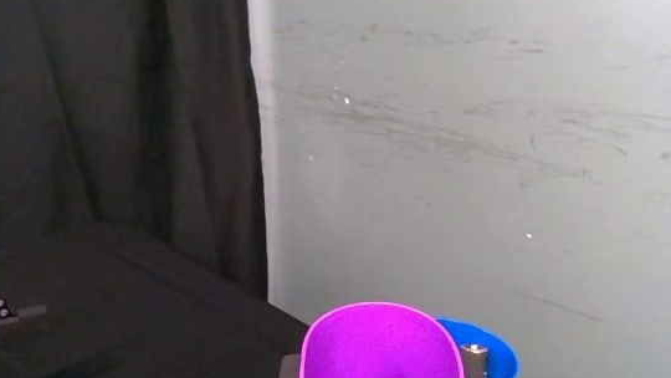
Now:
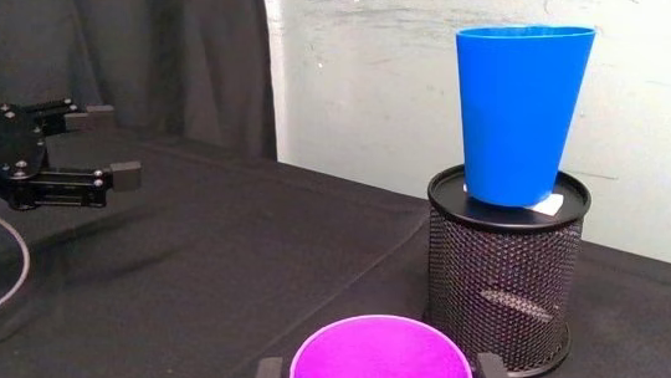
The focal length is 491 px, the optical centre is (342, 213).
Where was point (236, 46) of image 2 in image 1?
[227, 138]
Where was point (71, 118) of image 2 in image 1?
[1, 325]
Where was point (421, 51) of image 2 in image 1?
[409, 162]
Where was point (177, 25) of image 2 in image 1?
[167, 119]
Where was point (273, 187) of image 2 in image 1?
[235, 334]
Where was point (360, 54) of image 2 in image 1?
[350, 154]
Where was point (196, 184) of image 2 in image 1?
[159, 323]
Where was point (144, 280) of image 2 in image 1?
out of view
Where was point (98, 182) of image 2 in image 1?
out of view
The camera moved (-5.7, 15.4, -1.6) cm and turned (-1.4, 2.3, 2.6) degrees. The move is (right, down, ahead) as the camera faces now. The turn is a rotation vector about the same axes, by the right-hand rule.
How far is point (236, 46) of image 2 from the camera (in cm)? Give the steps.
Match in image 1: (227, 138)
Lens distortion: small
With the camera's turn undone = (227, 138) rotated by (1.4, -2.3, -2.6) degrees = (202, 131)
Shift in y = 131 - 46 = 85 px
Pixels from centre = 131 - 213 = -82 px
Depth = (focal length * move down - pixels from centre * move ahead) / shift = (491 * 15.4 - (-82) * (-1.6)) / 85 = (7561.4 - 131.2) / 85 = 7430.2 / 85 = 87.4 cm
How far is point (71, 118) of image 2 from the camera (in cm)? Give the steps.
Match in image 1: (1, 325)
Lens distortion: small
With the camera's turn undone = (1, 325) rotated by (1.4, -2.3, -2.6) degrees = (-22, 332)
Shift in y = 332 - 118 = 214 px
Pixels from centre = 332 - 213 = 119 px
Depth = (focal length * move down - pixels from centre * move ahead) / shift = (491 * 15.4 - 119 * (-1.6)) / 214 = (7561.4 - (-190.4)) / 214 = 7751.8 / 214 = 36.2 cm
